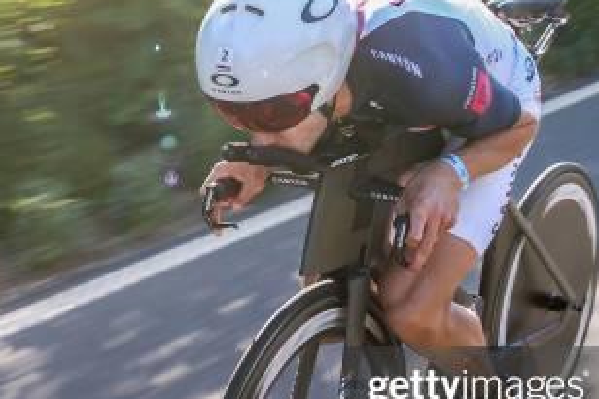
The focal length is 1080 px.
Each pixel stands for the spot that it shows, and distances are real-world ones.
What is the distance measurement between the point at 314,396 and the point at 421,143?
2.34 feet

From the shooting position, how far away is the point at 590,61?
28.6 ft

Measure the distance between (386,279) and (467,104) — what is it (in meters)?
0.49

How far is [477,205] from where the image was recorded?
3.00 meters

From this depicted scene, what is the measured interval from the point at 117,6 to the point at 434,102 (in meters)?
3.58

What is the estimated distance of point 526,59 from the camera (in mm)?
3207

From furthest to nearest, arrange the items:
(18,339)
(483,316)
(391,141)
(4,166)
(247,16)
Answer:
(4,166)
(18,339)
(483,316)
(391,141)
(247,16)

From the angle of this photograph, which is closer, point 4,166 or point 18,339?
point 18,339

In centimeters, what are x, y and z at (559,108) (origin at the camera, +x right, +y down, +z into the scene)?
(176, -62, 751)

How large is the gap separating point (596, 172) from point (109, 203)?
9.05ft

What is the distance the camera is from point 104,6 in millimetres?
5731

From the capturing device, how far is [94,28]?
5.72 metres

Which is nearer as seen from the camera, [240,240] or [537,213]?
[537,213]

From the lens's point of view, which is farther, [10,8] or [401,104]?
[10,8]

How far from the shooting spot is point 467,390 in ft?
10.5

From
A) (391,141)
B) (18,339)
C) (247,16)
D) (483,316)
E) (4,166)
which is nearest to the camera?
(247,16)

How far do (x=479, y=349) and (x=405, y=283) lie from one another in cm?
46

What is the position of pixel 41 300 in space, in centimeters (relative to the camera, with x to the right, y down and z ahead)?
(-111, 43, 457)

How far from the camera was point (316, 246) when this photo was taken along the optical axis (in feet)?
8.31

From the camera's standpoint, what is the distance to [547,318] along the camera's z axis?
375 centimetres

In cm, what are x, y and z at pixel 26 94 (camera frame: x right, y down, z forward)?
(-136, -52, 533)

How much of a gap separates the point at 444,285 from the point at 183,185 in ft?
10.7

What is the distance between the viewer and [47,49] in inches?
216
